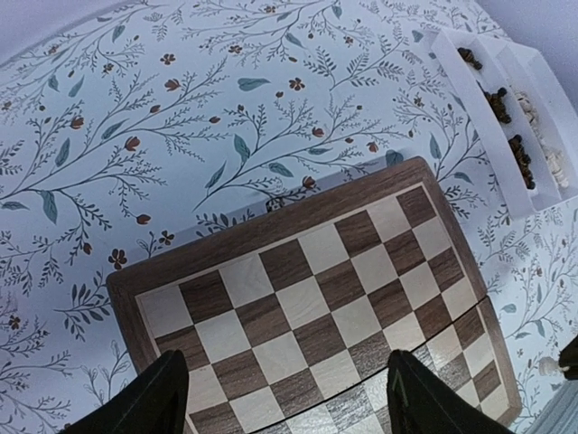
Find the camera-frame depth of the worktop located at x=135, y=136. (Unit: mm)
Around 256 millimeters.
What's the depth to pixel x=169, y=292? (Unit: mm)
Around 199 millimeters.
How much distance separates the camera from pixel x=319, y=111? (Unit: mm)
Around 290 millimeters.
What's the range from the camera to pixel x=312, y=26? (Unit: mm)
Around 329 millimeters.
